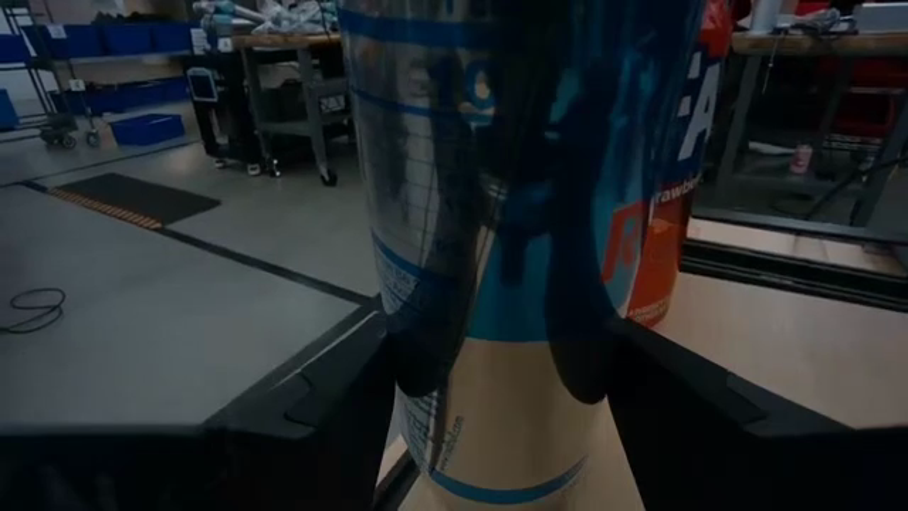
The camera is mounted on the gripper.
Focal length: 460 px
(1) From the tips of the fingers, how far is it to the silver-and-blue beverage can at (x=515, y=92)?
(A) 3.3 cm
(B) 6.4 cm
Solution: (B) 6.4 cm
